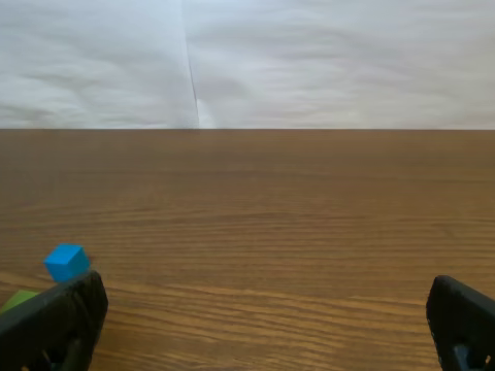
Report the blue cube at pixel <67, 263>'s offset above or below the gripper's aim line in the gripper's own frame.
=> down 5.8 inches
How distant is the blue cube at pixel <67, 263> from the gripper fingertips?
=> approximately 12.0 inches
